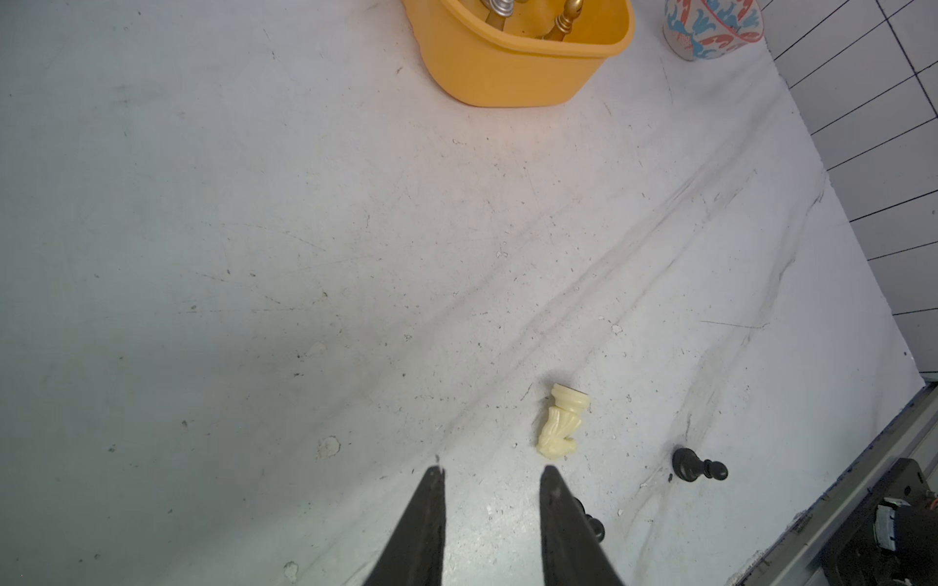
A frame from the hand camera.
forward gap from the fingertips along the approach axis to the black pawn at pixel x=689, y=467:
9.4cm
the black pawn at pixel x=689, y=467 offset from gripper (L/R):
right: 14.3cm
